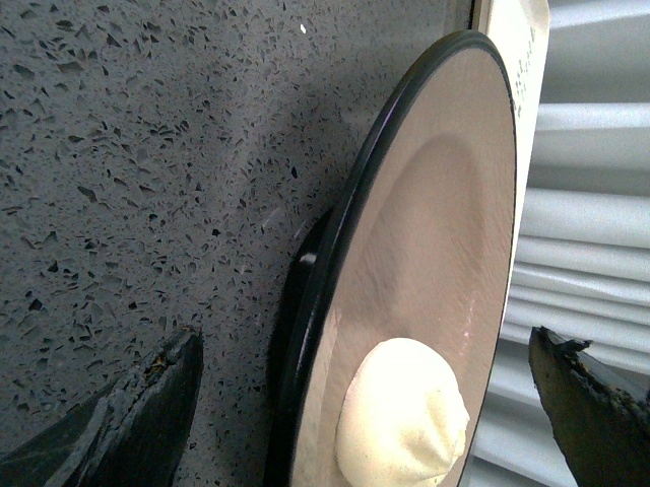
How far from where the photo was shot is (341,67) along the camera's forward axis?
6.16 inches

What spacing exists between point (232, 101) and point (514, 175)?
0.525 ft

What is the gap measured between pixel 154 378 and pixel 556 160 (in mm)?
593

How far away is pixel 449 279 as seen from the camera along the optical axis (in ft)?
0.750

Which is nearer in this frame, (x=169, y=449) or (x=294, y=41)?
(x=169, y=449)

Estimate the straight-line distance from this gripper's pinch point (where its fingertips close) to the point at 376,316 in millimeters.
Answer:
74

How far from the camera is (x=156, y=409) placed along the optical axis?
0.078 metres

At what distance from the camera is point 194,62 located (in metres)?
0.101

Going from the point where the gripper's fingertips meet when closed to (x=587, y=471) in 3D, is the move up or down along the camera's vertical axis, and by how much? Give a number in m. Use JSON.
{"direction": "down", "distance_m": 0.022}

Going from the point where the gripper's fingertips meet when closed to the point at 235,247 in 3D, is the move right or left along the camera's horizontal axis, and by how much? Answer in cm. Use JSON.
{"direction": "left", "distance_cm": 3.5}

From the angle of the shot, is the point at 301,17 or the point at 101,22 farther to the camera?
the point at 301,17

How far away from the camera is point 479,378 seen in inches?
9.58

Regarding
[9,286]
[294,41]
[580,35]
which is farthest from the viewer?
[580,35]

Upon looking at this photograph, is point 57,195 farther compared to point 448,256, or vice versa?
point 448,256

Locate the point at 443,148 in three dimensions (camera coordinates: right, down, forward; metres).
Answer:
(0.048, -0.041, 0.165)

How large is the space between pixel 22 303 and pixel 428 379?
117 millimetres

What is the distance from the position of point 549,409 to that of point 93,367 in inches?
4.05

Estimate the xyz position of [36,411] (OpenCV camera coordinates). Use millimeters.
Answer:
(-58, 33, 81)

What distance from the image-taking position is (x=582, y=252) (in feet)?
1.675

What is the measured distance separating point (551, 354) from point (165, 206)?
9.7 cm

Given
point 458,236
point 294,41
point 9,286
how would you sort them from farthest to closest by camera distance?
point 458,236, point 294,41, point 9,286

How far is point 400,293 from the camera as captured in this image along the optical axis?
0.191 metres

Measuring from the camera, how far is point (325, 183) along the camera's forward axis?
0.157m

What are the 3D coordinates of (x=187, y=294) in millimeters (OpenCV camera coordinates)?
(-37, 12, 108)

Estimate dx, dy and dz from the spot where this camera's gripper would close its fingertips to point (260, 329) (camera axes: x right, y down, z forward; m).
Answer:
(-0.030, 0.005, 0.036)

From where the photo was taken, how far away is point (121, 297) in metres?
0.093

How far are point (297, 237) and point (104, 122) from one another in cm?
7.6
